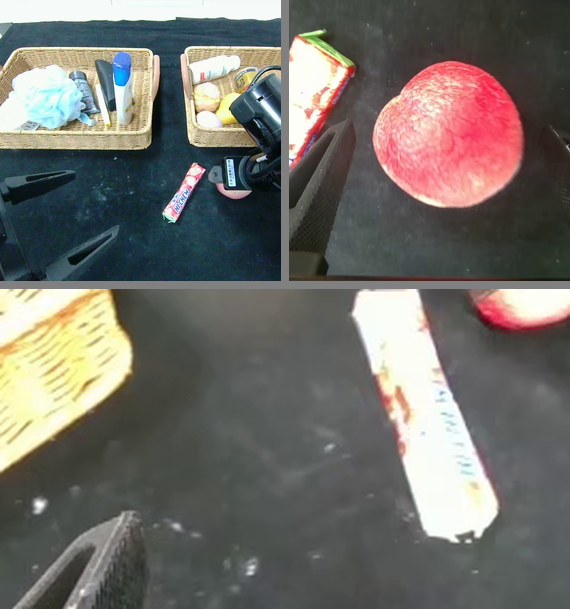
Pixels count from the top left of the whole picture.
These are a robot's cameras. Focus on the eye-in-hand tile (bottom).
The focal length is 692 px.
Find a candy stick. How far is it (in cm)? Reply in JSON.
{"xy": [421, 411], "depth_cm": 30.7}
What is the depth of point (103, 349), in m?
0.296
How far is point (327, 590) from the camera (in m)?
0.287
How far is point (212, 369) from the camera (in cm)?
32.5
